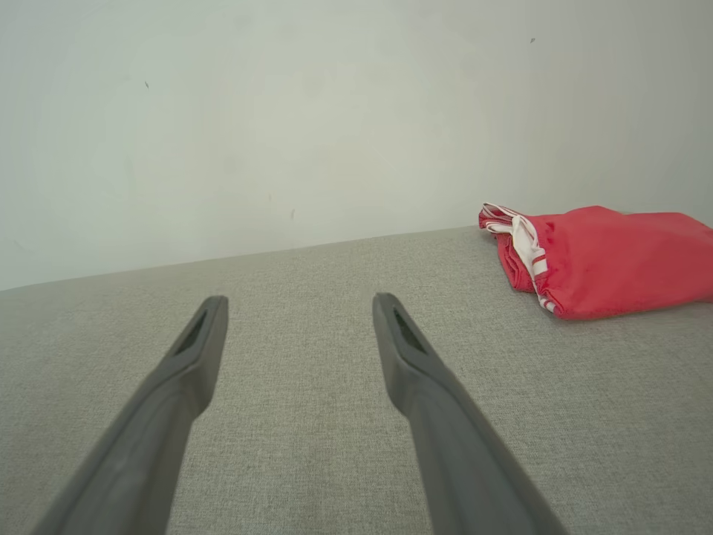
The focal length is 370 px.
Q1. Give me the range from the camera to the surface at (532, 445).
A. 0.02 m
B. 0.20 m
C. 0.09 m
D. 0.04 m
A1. B

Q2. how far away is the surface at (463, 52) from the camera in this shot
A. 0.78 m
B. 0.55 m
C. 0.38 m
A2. B

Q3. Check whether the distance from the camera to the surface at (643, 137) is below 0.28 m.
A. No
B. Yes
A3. A

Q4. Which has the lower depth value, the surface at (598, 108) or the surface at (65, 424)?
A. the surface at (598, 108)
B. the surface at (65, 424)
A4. B

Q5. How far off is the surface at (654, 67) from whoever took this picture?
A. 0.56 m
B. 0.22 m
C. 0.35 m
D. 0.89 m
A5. A

